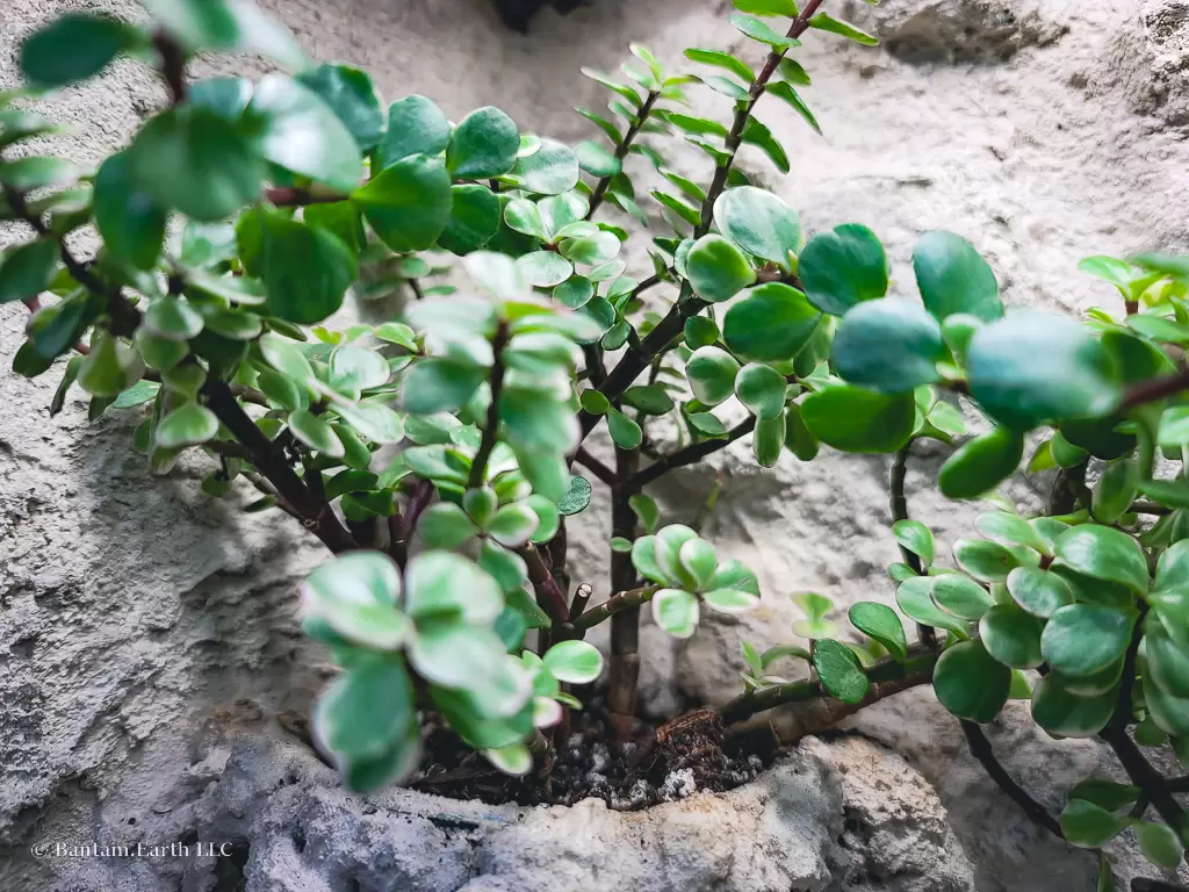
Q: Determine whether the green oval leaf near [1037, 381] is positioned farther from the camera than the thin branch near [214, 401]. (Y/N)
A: N
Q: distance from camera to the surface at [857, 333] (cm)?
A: I'd estimate 10.9 centimeters.
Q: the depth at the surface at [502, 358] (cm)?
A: About 10.8 centimeters.
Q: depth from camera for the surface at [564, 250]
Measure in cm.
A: The surface at [564, 250] sits about 17.0 centimeters away.
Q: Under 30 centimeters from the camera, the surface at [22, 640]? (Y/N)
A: Y
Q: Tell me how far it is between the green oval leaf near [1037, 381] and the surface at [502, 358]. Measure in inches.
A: Straight line: 2.6 inches.
